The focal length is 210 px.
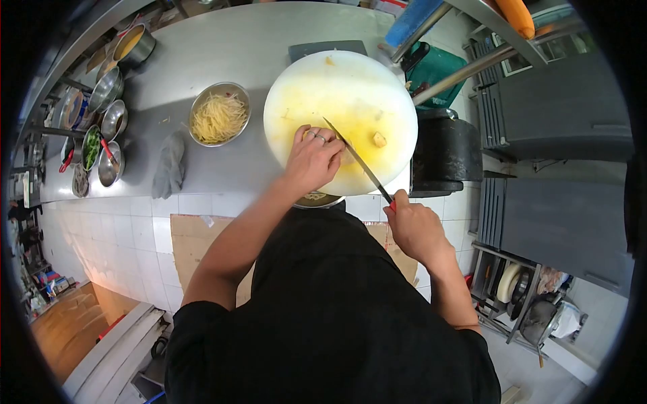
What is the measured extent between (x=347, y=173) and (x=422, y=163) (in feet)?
1.82

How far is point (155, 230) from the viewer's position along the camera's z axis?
1.18 metres

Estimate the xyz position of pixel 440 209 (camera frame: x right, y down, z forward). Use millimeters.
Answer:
(976, 20, 1555)

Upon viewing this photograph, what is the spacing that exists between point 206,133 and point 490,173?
5.794 ft

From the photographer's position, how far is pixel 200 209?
49.19 inches

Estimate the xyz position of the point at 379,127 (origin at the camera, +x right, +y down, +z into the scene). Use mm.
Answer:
(126, -183, 442)

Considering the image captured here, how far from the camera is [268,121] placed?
41.6 cm

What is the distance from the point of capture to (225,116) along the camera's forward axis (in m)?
0.43

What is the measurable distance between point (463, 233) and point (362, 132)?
1.70 metres

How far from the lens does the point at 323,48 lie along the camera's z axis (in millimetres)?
456

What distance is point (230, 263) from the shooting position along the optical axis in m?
0.31

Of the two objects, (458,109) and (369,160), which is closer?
(369,160)

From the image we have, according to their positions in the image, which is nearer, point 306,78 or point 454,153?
point 306,78

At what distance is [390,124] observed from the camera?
44.3cm

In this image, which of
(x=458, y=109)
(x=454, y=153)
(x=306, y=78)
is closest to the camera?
(x=306, y=78)

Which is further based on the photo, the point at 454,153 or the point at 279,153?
the point at 454,153

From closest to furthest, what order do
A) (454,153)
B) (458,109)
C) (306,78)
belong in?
(306,78), (454,153), (458,109)

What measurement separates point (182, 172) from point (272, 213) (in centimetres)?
34.9

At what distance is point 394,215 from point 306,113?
28.3cm

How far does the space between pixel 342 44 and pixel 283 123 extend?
319 millimetres

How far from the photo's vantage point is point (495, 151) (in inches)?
50.78

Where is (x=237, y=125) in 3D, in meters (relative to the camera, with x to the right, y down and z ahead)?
(-0.221, -0.207, 0.466)

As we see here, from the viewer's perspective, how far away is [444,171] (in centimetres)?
62.0
